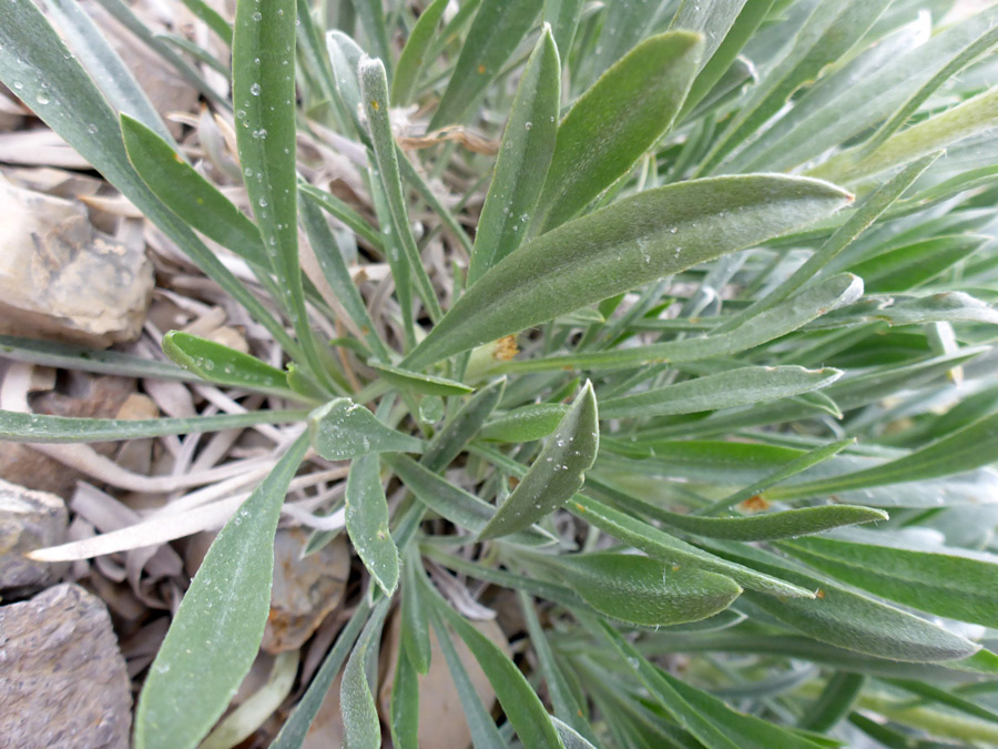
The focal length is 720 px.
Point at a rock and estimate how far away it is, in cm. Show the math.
Pixel: (303, 588)
Endpoints: (276, 654), (339, 536)
Apparent span = √((339 - 276)² + (654 - 536)²) = 134 px
Actual span ≈ 2.6 cm
Distance from the camera = focal length · actual span / apparent span = 720 · 2.6 / 134 = 14.0 cm
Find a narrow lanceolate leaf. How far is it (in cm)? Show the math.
Pixel: (625, 251)
Endpoints: (403, 364), (828, 184)
Apparent span = √((828 - 403)² + (364 - 184)²) = 462 px
Actual span ≈ 5.5 cm
Distance from the camera = focal length · actual span / apparent span = 720 · 5.5 / 462 = 8.6 cm
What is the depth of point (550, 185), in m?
0.099
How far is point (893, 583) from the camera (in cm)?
11.4
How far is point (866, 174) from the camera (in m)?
0.128
